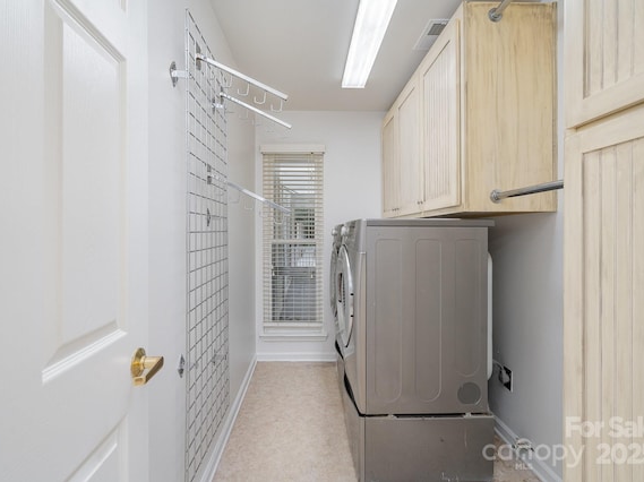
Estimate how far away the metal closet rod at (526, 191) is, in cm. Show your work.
Endpoints: (489, 197), (563, 185)
True size ≈ 35.0 cm
Size in pixels = √((563 - 489)² + (197 - 185)²) = 75 px
Focal length ≈ 290 px
Distance = focal length · true size / size in pixels = 290 · 35.0 / 75 = 135.3 cm
